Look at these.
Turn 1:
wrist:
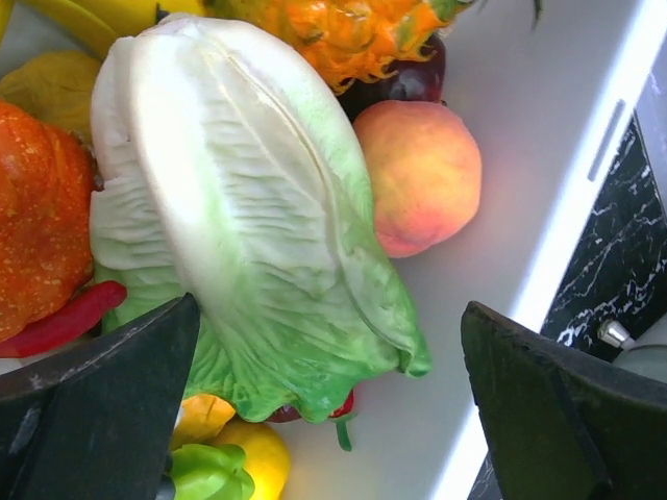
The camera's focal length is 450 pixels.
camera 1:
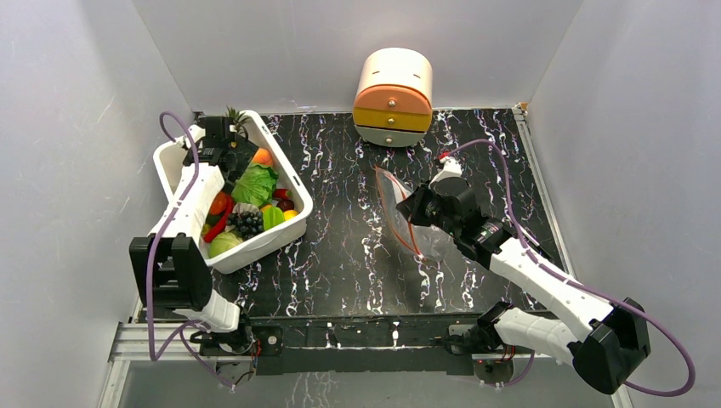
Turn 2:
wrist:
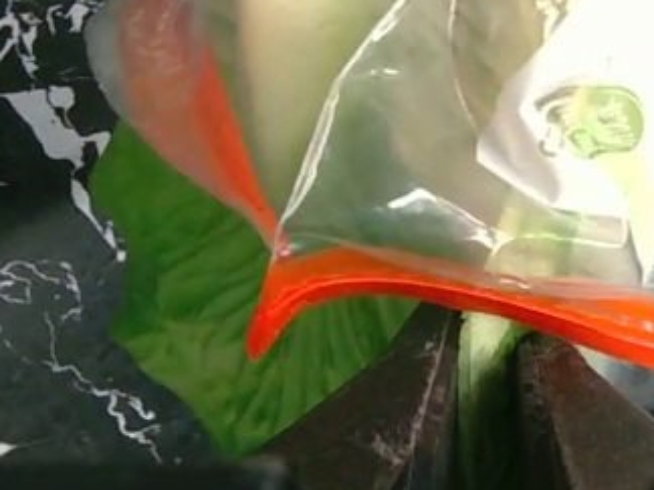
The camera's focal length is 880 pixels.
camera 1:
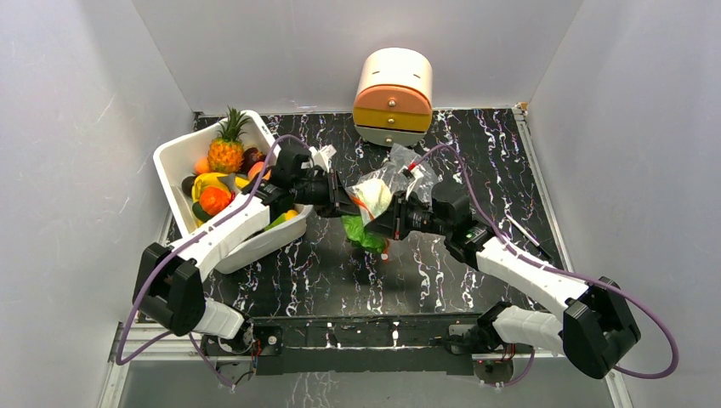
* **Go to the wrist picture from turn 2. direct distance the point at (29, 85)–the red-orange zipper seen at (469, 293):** 0.20 m
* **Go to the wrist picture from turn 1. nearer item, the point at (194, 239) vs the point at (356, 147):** the point at (194, 239)
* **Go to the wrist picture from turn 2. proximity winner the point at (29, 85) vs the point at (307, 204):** the point at (307, 204)
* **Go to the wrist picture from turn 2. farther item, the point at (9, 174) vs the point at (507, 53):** the point at (9, 174)
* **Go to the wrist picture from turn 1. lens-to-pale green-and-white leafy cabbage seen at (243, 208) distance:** 0.14 m
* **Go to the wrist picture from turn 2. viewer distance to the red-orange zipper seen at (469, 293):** 0.11 m
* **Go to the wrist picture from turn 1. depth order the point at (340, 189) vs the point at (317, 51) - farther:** the point at (317, 51)
